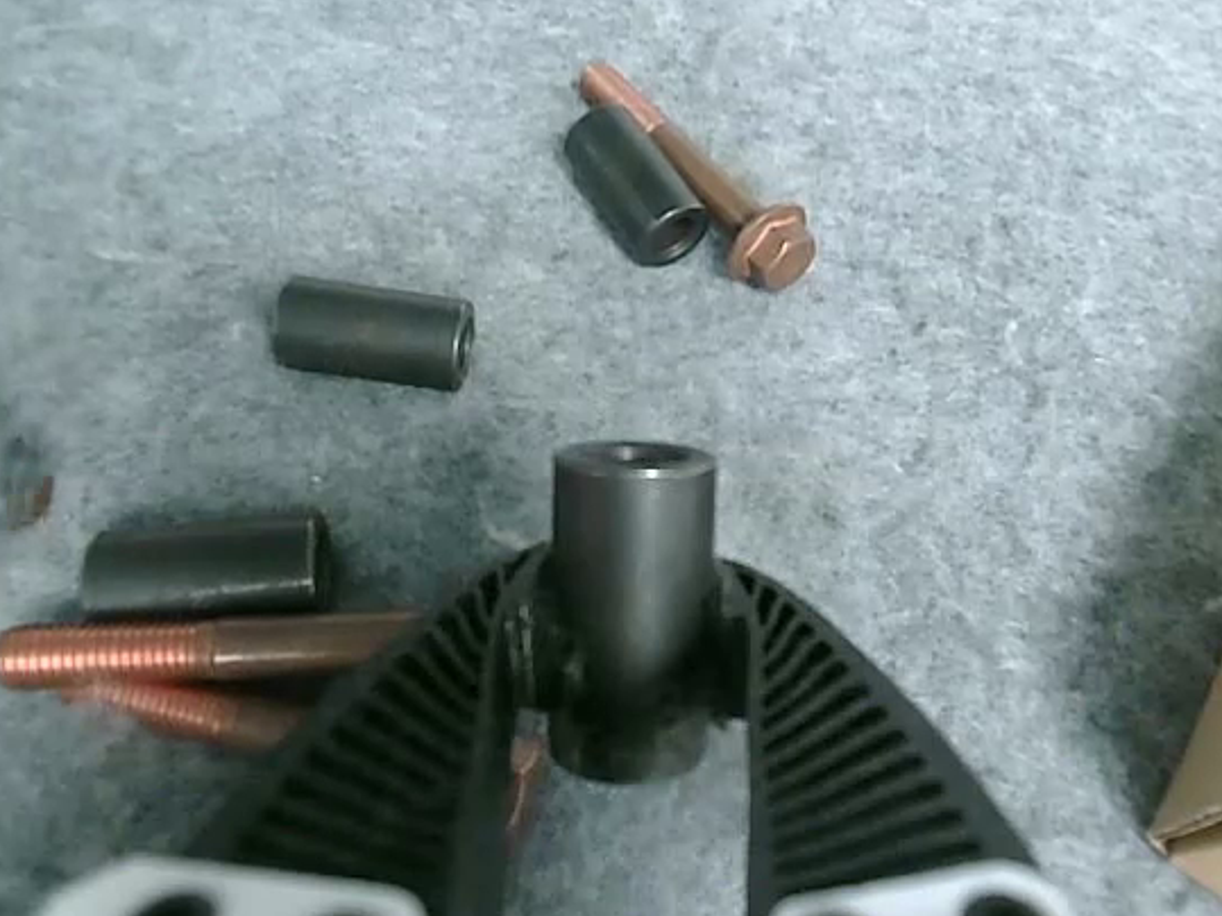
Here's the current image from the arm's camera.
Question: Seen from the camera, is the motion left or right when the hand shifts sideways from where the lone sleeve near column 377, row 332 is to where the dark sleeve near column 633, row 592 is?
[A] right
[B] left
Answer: A

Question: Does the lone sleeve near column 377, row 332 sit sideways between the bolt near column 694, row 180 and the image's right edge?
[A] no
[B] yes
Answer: A

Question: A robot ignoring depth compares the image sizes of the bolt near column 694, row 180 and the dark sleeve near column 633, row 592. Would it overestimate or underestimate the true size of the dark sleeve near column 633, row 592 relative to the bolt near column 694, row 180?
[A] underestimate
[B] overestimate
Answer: B

